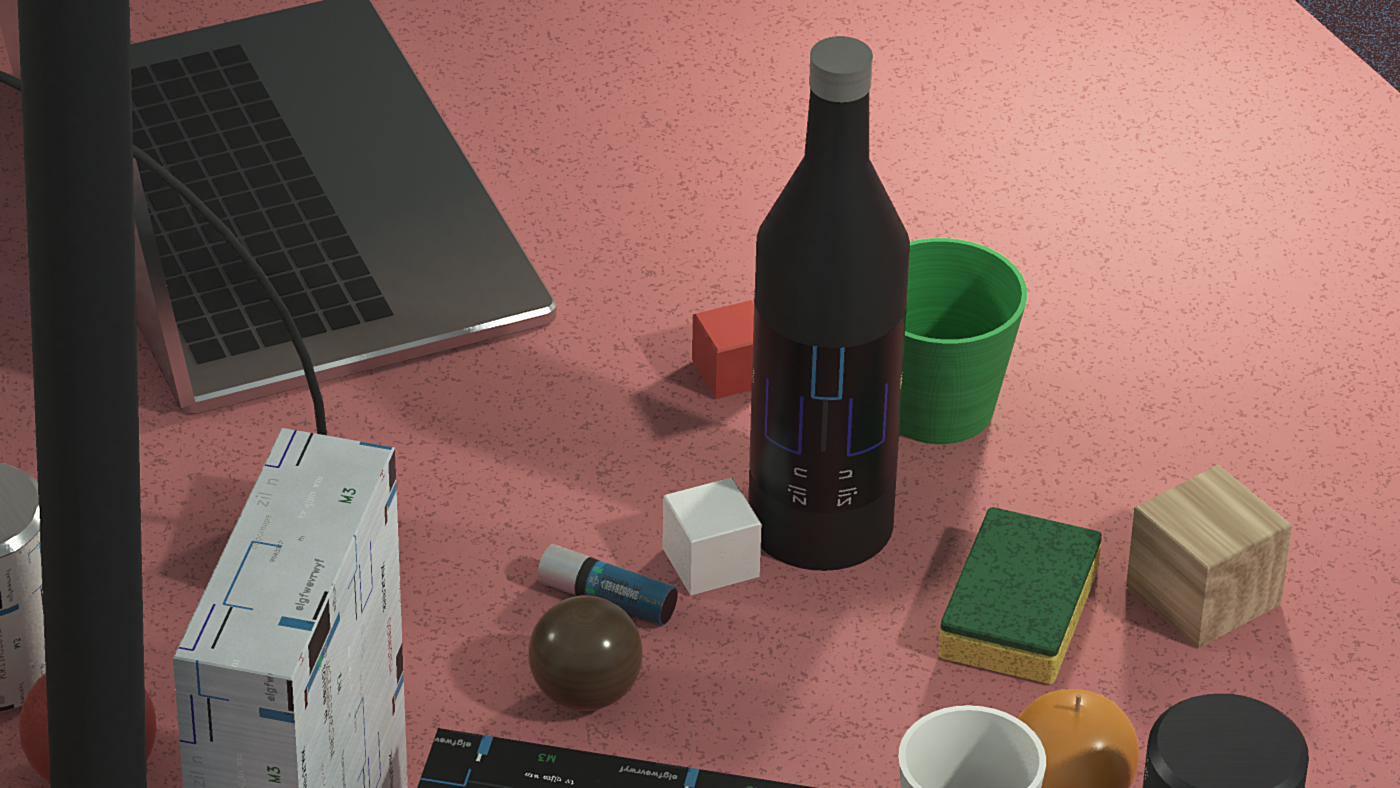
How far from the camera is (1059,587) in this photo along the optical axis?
2.30 m

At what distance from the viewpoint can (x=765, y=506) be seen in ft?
7.65

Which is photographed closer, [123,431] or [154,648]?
[123,431]

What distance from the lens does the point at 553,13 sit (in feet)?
8.87

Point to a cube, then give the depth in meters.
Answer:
(1208, 555), 2.272 meters

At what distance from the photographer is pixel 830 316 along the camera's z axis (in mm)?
2230

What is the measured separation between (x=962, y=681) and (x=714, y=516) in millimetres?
152

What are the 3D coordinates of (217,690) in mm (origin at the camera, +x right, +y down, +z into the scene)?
(-209, 128, 1973)

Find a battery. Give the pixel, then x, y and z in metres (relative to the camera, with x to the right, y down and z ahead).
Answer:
(607, 584), at (-0.047, 0.096, 2.305)

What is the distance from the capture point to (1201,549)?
227.5 centimetres

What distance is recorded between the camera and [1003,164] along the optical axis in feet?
8.53

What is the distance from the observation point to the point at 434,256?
98.82 inches

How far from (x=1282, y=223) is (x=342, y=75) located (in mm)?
545

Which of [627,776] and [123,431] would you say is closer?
[123,431]

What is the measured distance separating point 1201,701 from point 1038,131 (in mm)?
586

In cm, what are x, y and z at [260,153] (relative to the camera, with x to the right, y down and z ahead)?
(-24.8, -13.6, 257.6)

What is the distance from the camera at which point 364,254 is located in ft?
8.24

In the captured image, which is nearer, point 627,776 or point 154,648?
point 627,776

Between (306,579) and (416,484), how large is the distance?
1.262 ft
